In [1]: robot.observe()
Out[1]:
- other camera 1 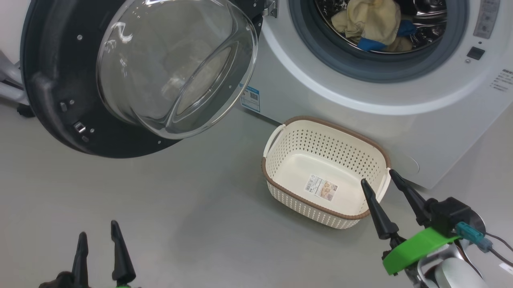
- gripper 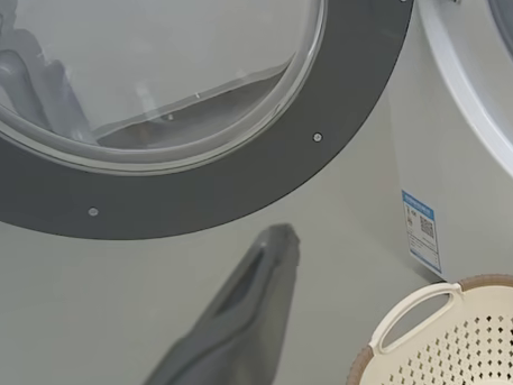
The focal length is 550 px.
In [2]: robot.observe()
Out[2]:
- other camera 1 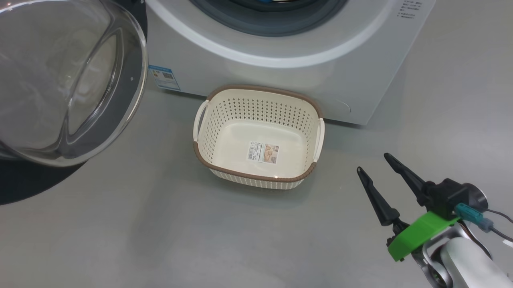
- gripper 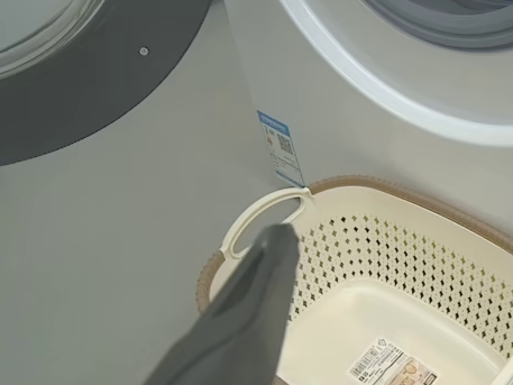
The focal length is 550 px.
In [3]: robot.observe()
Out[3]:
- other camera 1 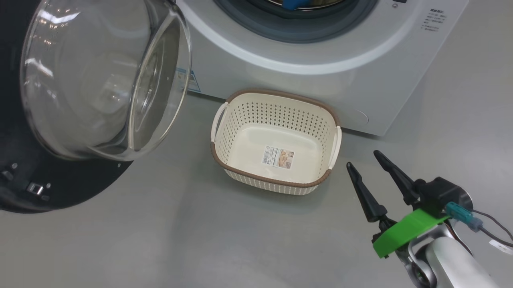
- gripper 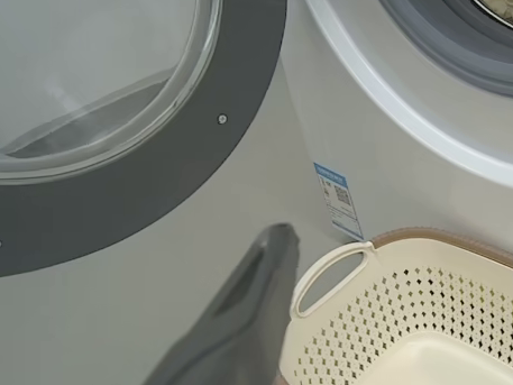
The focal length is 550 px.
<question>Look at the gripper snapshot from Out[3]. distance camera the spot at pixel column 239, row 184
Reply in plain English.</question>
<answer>Roughly 980 mm from the viewpoint.</answer>
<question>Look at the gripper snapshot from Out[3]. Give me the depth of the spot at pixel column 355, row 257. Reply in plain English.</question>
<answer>I'd estimate 649 mm.</answer>
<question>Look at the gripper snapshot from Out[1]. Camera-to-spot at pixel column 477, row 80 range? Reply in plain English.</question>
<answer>It's 484 mm away.</answer>
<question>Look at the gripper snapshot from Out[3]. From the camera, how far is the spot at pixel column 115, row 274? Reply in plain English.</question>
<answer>The spot at pixel column 115, row 274 sits about 886 mm away.</answer>
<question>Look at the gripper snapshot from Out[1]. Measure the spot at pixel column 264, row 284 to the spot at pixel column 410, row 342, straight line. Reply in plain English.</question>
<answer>Best guess: 457 mm.</answer>
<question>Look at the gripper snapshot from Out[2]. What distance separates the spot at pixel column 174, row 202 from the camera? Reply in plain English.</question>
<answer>Close to 852 mm.</answer>
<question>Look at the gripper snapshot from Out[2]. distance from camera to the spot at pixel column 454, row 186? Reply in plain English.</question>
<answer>Maybe 488 mm.</answer>
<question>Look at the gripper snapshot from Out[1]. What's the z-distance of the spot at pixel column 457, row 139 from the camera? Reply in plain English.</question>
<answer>I'd estimate 529 mm.</answer>
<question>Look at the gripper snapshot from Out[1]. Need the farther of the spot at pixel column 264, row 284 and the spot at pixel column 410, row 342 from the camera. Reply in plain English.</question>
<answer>My answer is the spot at pixel column 410, row 342.</answer>
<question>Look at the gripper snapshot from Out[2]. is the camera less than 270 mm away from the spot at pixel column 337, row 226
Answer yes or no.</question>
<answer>no</answer>
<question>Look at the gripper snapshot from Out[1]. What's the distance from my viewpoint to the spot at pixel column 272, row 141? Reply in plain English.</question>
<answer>Close to 501 mm.</answer>
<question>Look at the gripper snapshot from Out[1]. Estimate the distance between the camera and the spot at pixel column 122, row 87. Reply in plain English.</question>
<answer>Looks like 423 mm.</answer>
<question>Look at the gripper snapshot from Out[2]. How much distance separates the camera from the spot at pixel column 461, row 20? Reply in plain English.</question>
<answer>About 400 mm from the camera.</answer>
